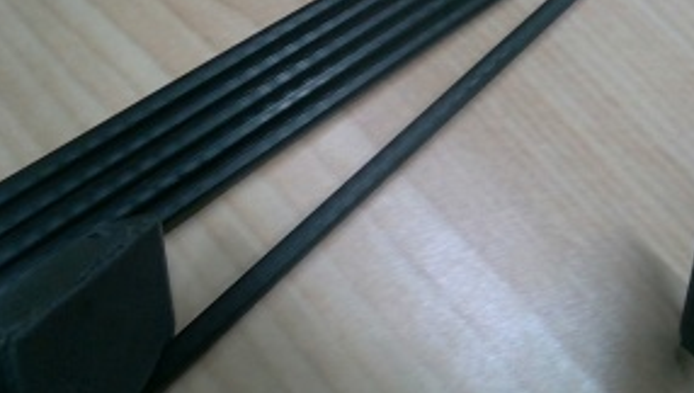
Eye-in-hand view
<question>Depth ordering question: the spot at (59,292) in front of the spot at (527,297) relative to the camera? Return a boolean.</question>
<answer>true</answer>
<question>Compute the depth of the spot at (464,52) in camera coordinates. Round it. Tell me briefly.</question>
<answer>Relative to the camera, the spot at (464,52) sits at a depth of 12 cm.</answer>
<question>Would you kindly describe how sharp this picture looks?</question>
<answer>Soft and slightly blurry</answer>
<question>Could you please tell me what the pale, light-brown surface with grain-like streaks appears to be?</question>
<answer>A wood-grain tabletop</answer>
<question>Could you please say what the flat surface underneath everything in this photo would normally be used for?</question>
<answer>A surface like this is normally used for resting and working on things.</answer>
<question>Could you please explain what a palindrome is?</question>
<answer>A palindrome is a word or phrase that reads the same forwards and backwards, such as "level".</answer>
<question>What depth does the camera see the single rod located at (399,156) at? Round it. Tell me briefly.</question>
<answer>Measured from the camera, the single rod located at (399,156) is 11 cm away.</answer>
